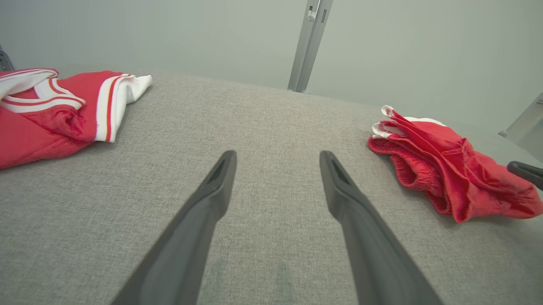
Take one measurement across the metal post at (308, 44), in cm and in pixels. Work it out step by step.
Real size ~ 7.0 cm
Opposite edges: (298, 41), (318, 47)
Apparent size = sqrt((318 - 298)**2 + (47 - 41)**2) = 21 px
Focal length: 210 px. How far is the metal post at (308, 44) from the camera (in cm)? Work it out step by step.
Distance from the camera = focal length * real size / apparent size = 210 * 7.0 / 21 = 70.0 cm
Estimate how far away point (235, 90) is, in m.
0.38
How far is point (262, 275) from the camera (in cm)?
15.2
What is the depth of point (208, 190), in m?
0.08
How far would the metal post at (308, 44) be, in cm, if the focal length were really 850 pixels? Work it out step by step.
Distance from the camera = focal length * real size / apparent size = 850 * 7.0 / 21 = 283.3 cm
